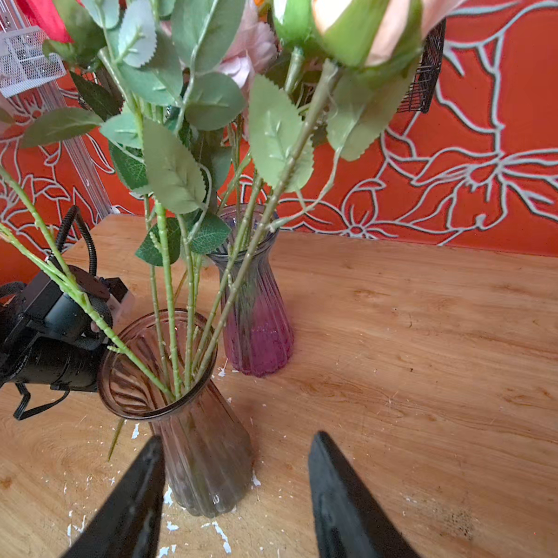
Query: How far is the purple vase @ (255, 328) from where the picture was taken? Report lengths in metres.
Result: 0.420 meters
Query: Should the TCP slide left or right to align with the purple vase @ (255, 328)?
Result: right
